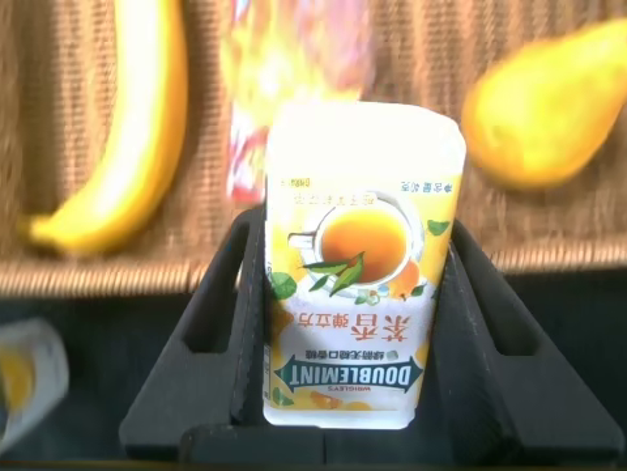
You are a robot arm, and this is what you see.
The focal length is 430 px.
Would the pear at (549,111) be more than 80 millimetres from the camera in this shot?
Yes.

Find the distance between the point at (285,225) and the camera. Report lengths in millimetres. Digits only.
88

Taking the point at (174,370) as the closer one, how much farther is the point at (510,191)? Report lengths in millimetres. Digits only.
177

